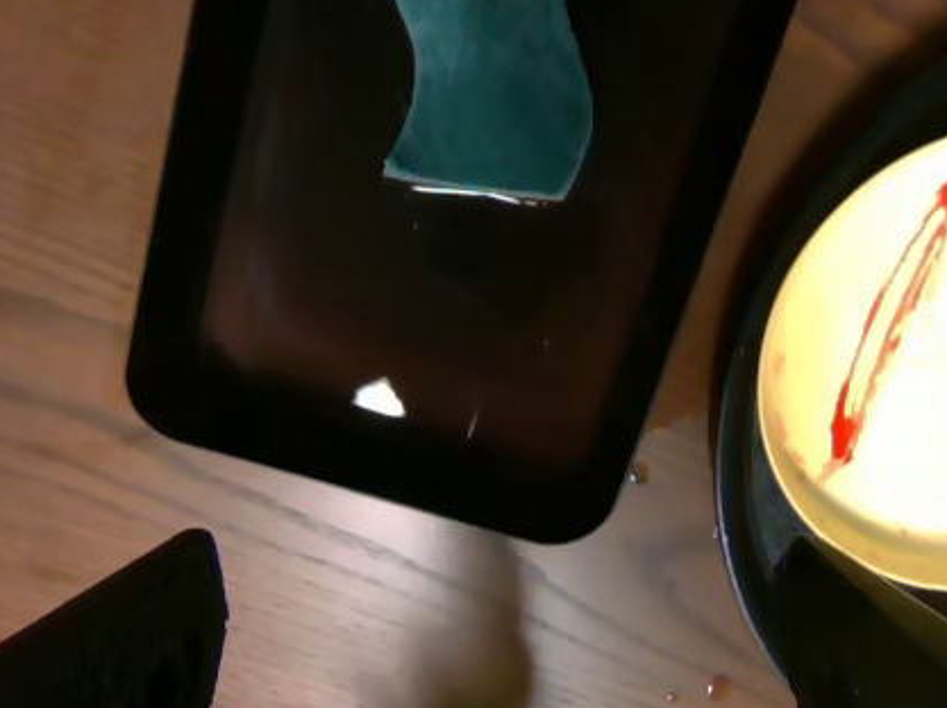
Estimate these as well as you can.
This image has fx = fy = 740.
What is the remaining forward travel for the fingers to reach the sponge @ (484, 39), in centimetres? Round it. 20 cm.
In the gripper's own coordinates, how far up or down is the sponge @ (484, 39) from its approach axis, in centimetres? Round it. Up 4 cm.
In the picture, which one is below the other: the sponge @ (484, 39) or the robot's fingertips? The robot's fingertips.
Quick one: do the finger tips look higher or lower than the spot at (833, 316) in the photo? Lower.
